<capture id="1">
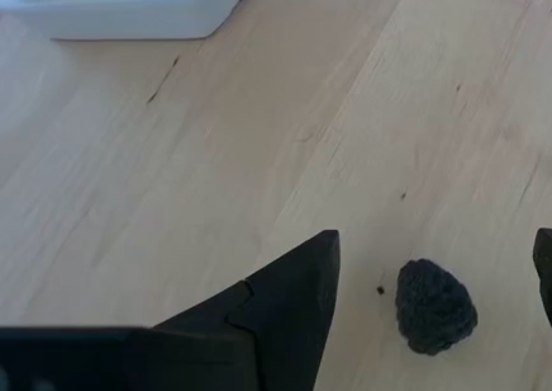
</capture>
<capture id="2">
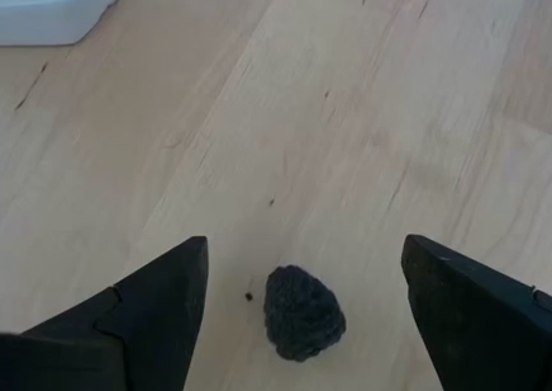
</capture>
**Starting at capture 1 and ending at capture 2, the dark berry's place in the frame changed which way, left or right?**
Left.

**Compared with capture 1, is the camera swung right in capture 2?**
Yes.

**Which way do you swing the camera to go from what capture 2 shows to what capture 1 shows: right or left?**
Left.

